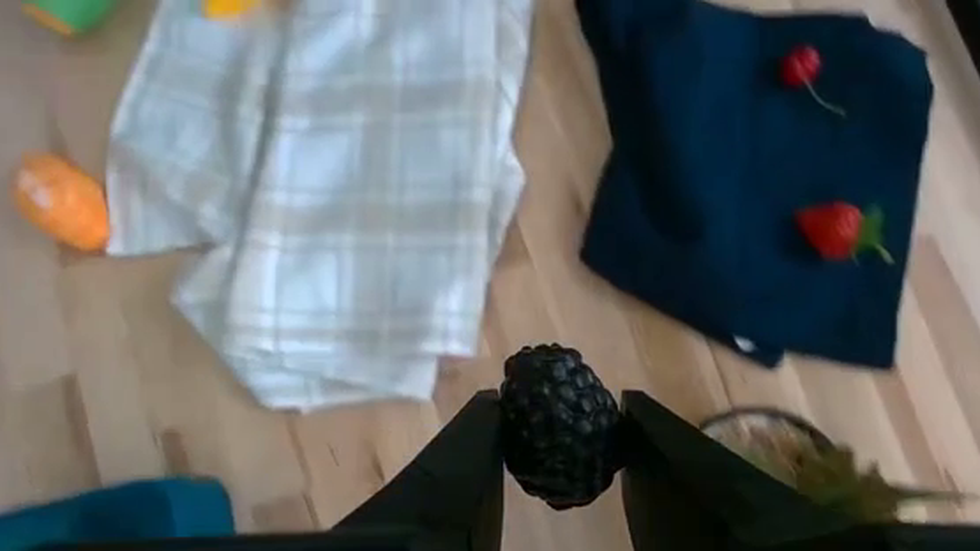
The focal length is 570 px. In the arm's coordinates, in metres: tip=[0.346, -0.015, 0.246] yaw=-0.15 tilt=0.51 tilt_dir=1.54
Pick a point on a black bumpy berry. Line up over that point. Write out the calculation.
Black bumpy berry: at (558, 424)
Where the gripper would land: (568, 414)
Gap right in the image ≈ -0.002 m
Gap up in the image ≈ 0.000 m
Image right, in the arm's axes = (cos(yaw), sin(yaw)) = (cos(-0.15), sin(-0.15)) = (0.989, -0.149)
Image up, in the arm's axes = (-sin(yaw), cos(yaw)) = (0.149, 0.989)
Move = gap right * image right + gap up * image up = -0.002 * (0.989, -0.149) + 0.000 * (0.149, 0.989) = (-0.002, 0.000) m
Target = tip + move = (0.346, -0.015) + (-0.002, 0.000) = (0.344, -0.015) m
Distance to move = sqrt((-0.002)^2 + 0.000^2) = 0.002 m
Lined up before the move (within 0.02 m)? 0.002 < 0.02, so yes
